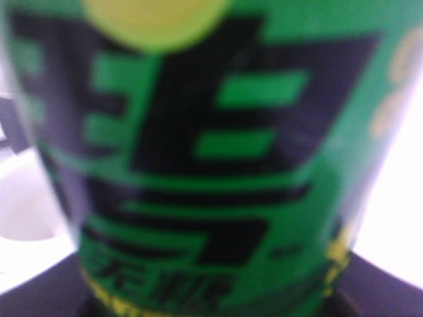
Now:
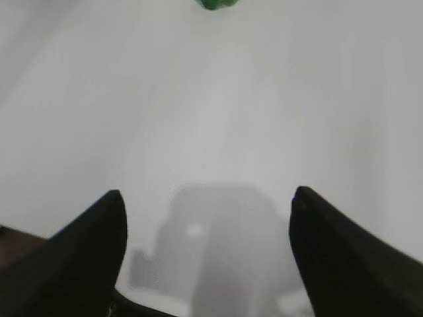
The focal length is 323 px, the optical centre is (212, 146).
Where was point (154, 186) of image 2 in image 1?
out of view
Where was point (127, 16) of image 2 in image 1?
out of view
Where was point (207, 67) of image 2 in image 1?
out of view
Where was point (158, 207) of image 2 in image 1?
out of view
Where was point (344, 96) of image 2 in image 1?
out of view
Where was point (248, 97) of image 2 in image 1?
out of view
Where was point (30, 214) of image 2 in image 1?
out of view
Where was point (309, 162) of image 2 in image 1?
out of view
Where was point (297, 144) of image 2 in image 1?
out of view
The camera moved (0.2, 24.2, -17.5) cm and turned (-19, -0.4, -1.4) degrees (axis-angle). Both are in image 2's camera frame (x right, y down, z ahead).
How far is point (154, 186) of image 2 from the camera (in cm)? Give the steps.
Match in image 1: out of view, so can't triangulate
Depth by eye ≈ 29.2 cm
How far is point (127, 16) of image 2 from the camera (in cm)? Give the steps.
Match in image 1: out of view, so can't triangulate
Depth by eye ≈ 38.5 cm
